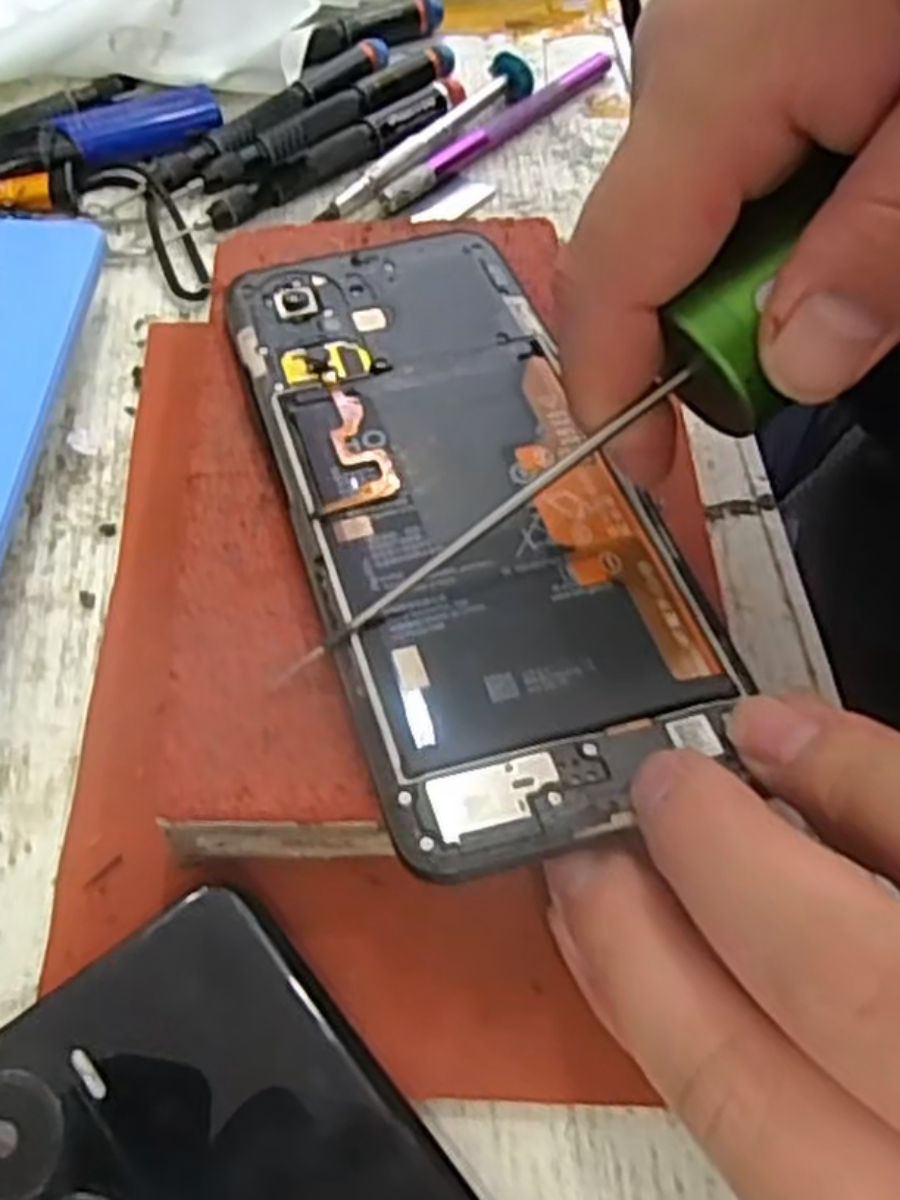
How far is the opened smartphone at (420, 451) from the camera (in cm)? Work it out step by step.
Edge pixels: (391, 240), (586, 843)
True span parallel to the image plane ≈ 13.9 cm
Apparent span = √((586 - 391)² + (843 - 240)²) = 634 px
Focal length ≈ 1040 px
Depth = focal length · true span / apparent span = 1040 · 13.9 / 634 = 22.8 cm
